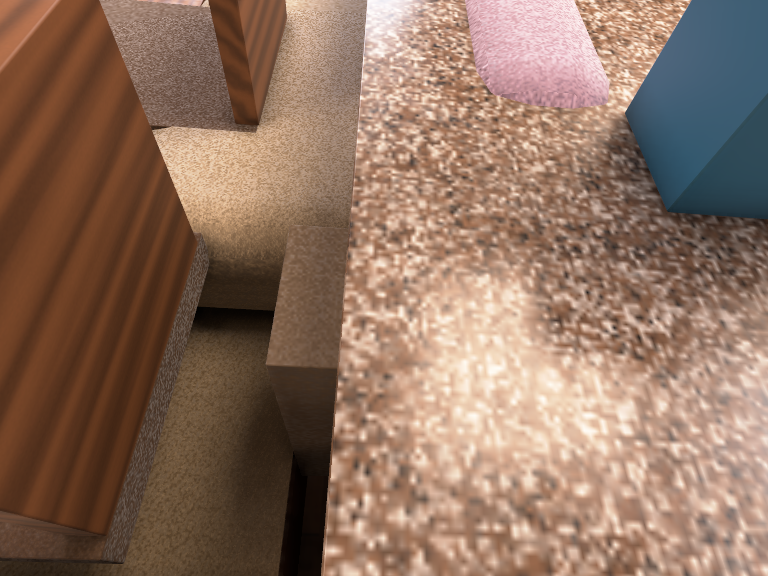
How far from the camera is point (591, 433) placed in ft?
0.88

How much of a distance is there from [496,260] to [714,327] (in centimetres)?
15.3

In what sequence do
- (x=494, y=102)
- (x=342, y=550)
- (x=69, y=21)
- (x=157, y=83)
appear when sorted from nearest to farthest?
(x=342, y=550) → (x=69, y=21) → (x=494, y=102) → (x=157, y=83)

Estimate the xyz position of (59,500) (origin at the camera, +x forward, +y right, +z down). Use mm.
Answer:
(363, -256, 168)

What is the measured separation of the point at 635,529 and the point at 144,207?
1.615 ft

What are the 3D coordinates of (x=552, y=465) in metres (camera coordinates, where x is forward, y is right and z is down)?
(0.255, 0.093, 0.098)

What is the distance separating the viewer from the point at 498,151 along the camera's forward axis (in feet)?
1.31

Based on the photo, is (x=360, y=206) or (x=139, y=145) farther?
(x=139, y=145)

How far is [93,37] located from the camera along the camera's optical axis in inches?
14.62

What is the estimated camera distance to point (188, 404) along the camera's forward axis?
0.74 m

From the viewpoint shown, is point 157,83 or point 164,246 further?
point 157,83

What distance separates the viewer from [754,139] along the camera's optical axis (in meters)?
0.31

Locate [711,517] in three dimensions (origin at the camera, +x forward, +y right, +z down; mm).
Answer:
(246, 175, 123)

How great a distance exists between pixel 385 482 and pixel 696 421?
19.1 cm

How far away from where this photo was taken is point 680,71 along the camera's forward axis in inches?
14.44

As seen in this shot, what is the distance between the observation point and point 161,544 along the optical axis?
636 mm

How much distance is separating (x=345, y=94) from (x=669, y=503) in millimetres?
803

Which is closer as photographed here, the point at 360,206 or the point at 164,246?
the point at 360,206

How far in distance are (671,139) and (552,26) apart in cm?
20.1

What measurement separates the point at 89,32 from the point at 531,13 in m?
0.43

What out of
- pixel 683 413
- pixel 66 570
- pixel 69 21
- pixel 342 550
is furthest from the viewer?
pixel 66 570

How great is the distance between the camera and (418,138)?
15.73 inches

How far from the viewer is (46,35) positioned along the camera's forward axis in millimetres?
318
